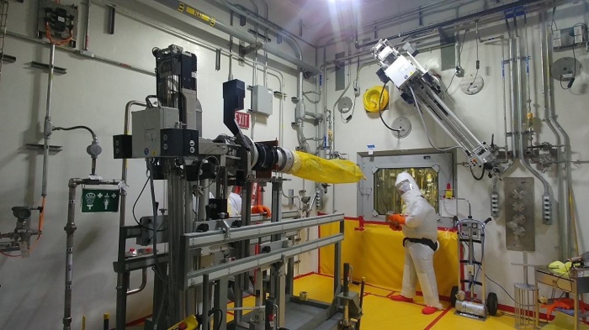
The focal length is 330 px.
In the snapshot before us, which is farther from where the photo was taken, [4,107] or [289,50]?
[289,50]

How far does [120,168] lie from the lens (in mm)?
3289

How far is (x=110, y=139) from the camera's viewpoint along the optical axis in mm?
3227

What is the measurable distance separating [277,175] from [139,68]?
227 cm

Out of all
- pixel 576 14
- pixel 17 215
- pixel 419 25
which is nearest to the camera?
pixel 17 215

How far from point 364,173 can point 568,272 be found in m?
2.88

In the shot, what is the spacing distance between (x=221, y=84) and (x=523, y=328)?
4.41 m

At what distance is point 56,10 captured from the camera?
285cm

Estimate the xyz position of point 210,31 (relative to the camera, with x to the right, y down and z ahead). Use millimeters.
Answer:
(-1048, -1663, 4137)

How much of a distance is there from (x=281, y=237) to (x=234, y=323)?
77 centimetres

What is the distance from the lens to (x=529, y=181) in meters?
3.91

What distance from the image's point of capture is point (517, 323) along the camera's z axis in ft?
11.6

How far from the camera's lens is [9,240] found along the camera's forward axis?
2602 mm

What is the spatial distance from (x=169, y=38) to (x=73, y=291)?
8.92 ft

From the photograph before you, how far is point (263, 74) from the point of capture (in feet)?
16.0

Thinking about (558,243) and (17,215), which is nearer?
(17,215)

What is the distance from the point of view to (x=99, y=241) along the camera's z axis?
10.3ft

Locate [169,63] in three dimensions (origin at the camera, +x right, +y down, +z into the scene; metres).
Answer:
(-0.77, -0.63, 2.05)

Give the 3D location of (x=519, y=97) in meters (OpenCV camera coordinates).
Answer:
(2.70, -0.81, 3.97)

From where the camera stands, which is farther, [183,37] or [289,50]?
[289,50]

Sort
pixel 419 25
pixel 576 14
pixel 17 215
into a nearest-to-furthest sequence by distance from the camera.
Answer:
pixel 17 215, pixel 576 14, pixel 419 25

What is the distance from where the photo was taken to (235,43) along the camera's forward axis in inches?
176

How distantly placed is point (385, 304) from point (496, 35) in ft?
12.0
